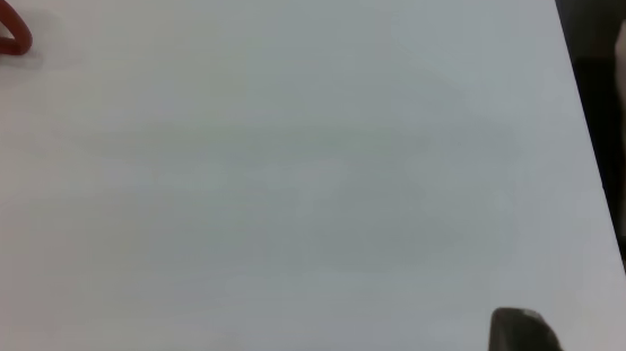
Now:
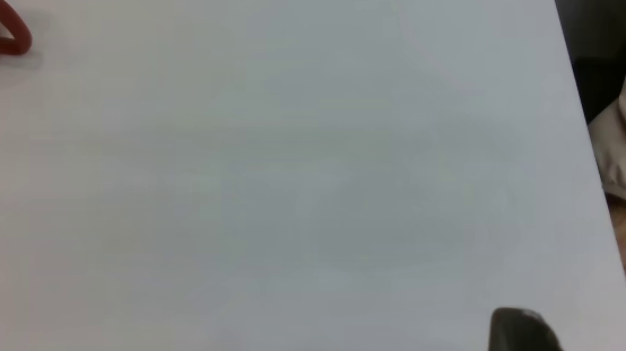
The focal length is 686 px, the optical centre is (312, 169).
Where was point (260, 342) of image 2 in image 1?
[262, 342]
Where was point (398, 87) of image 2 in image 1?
[398, 87]
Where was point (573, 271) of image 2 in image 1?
[573, 271]
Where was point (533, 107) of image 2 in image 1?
[534, 108]
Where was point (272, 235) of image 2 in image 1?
[274, 235]
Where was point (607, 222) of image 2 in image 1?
[607, 223]
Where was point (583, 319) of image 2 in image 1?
[584, 320]
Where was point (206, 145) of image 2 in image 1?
[207, 145]
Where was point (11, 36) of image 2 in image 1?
[12, 36]
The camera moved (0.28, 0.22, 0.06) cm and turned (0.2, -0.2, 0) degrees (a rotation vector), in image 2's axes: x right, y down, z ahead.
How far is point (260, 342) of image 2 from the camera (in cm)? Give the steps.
In image 1: (262, 342)
Lens distortion: small
With the camera's turn undone = (262, 342) rotated by (-0.2, 0.2, 0) degrees = (264, 345)
Shift in x = 264 - 260 = 4 px, too small to triangulate
Depth ≈ 46.1 cm
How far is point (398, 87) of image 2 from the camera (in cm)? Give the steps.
In image 1: (398, 87)
Lens distortion: small
With the camera's turn undone = (398, 87) rotated by (-0.2, 0.2, 0) degrees = (400, 89)
Shift in x = 400 - 398 = 2 px, too small to triangulate
Depth ≈ 56.0 cm
